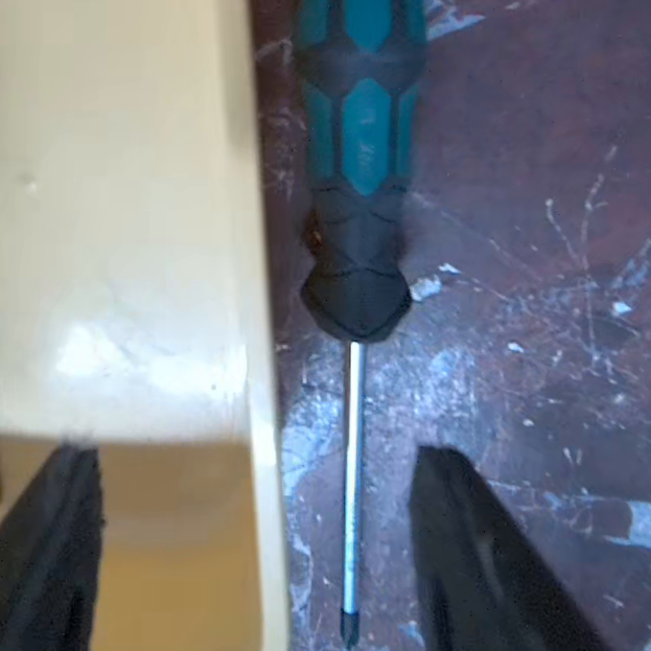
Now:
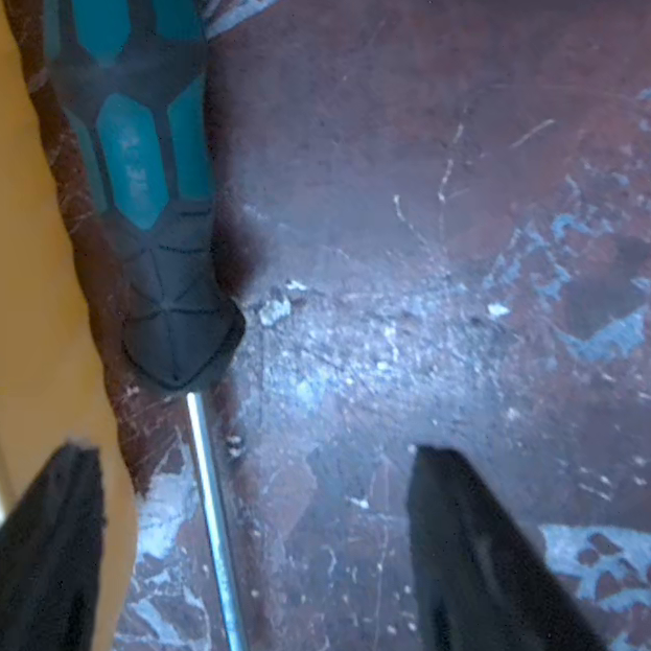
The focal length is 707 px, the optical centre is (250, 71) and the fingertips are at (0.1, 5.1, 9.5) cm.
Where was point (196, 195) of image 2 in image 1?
[404, 173]
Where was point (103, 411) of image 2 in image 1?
[268, 357]
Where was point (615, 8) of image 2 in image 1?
out of view
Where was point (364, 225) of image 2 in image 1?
[516, 221]
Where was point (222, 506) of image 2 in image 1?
[357, 458]
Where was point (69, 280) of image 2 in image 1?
[263, 237]
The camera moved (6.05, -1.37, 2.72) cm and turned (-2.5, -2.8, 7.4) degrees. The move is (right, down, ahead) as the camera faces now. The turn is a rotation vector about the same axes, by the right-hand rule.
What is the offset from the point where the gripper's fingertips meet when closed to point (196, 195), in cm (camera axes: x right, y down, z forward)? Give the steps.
Match in image 1: (404, 173)
Lens distortion: small
Without the rotation = (404, 173) rotated by (2.5, 2.8, -7.4) degrees = (450, 120)
Parallax in x = 450 − 196 = 254 px
Pixels from centre = 450 − 250 = 200 px
Depth = (focal length × move right − pixels from centre × move ahead) / parallax = (707 × 6.05 − 200 × 2.72) / 254 = (4277.35 − 544) / 254 = 3733.35 / 254 = 14.7 cm
Right of the camera ≈ -1.1 cm
Down from the camera ≈ 2.4 cm
Offset = (right, down, depth) − fingertips = (-1.1, 2.4, 14.7) − (0.1, 5.1, 9.5) = (-1.2, -2.7, 5.2) cm
Between the fingers? no
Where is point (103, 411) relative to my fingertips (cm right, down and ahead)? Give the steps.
Match in image 1: (268, 357)
Lens distortion: small
Without the rotation = (268, 357) rotated by (2.5, 2.8, -7.4) degrees = (336, 316)
Parallax in x = 336 − 103 = 233 px
Pixels from centre = 336 − 250 = 86 px
Depth = (focal length × move right − pixels from centre × move ahead) / parallax = (707 × 6.05 − 86 × 2.72) / 233 = (4277.35 − 233.92) / 233 = 4043.43 / 233 = 17.4 cm
Right of the camera ≈ -3.6 cm
Down from the camera ≈ 7.8 cm
Offset = (right, down, depth) − fingertips = (-3.6, 7.8, 17.4) − (0.1, 5.1, 9.5) = (-3.7, 2.7, 7.9) cm
Between the fingers? no
